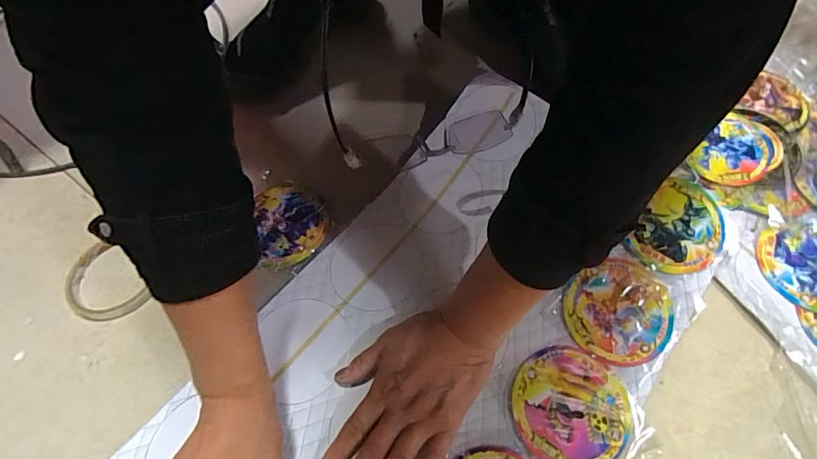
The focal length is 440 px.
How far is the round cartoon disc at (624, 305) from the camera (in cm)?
41.0
